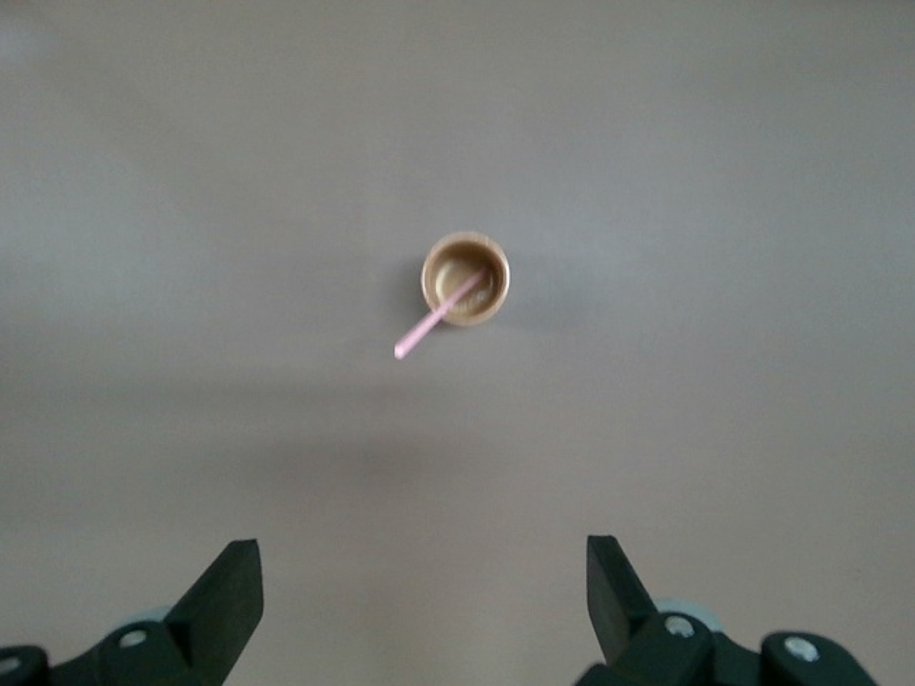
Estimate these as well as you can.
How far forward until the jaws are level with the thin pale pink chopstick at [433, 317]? roughly 340 millimeters
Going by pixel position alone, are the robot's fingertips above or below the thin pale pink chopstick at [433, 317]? below
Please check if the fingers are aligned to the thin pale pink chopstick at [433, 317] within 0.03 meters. no
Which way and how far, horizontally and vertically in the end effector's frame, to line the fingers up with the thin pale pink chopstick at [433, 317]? 10 millimeters to the left and 45 millimeters up
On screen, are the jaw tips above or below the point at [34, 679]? above
